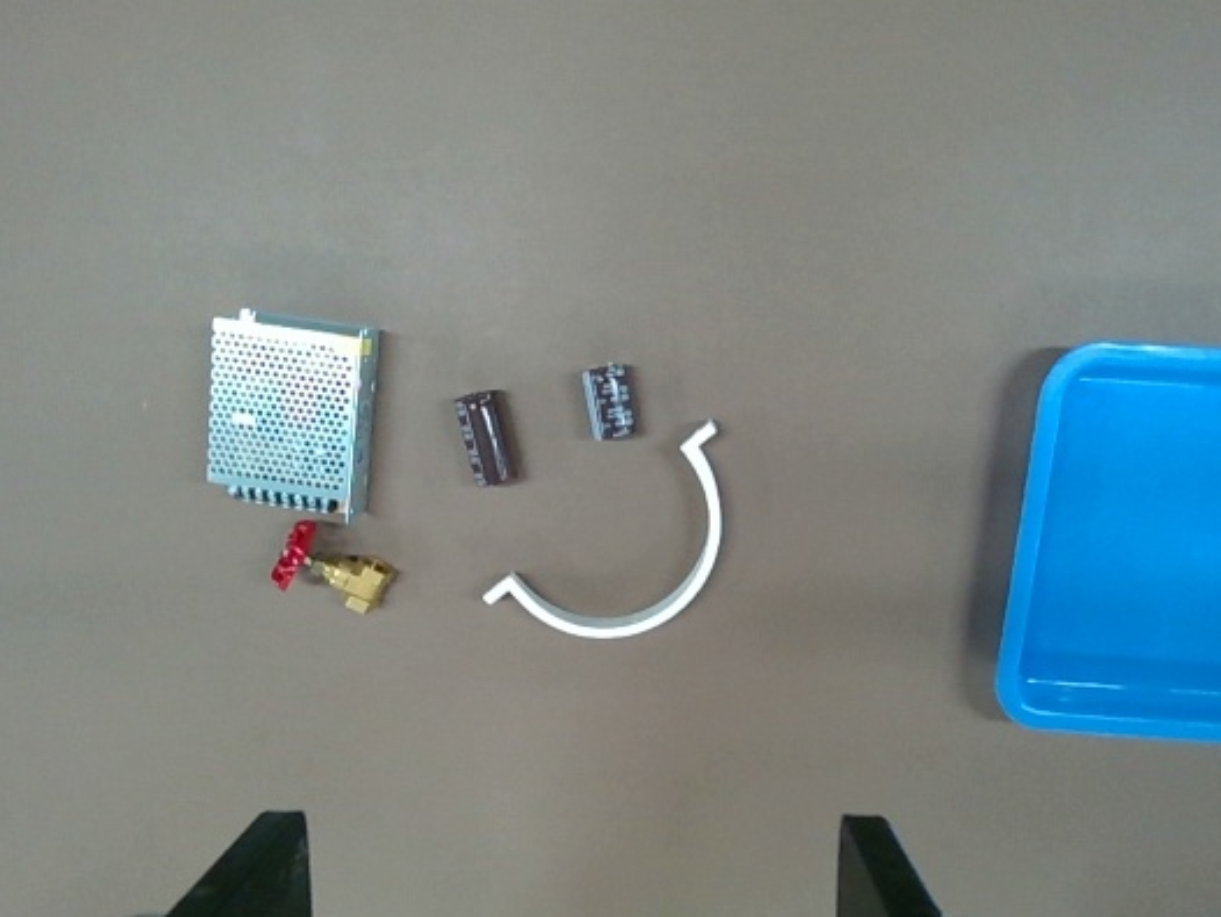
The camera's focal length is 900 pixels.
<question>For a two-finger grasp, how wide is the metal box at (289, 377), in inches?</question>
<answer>4.2</answer>
